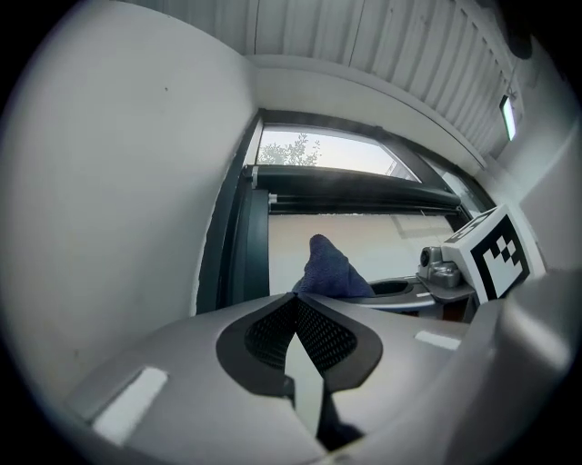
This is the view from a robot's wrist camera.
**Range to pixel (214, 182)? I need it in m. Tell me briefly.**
About 0.224 metres from the camera.

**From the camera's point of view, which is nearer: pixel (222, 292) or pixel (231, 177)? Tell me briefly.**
Going with pixel (222, 292).

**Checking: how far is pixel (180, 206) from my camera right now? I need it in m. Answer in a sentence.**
That's 0.135 metres.

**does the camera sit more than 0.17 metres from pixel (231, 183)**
Yes.

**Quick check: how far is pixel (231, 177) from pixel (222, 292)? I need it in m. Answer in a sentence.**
That's roughly 0.219 metres.

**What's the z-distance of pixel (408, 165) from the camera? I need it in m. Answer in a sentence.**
It's about 0.657 metres away.

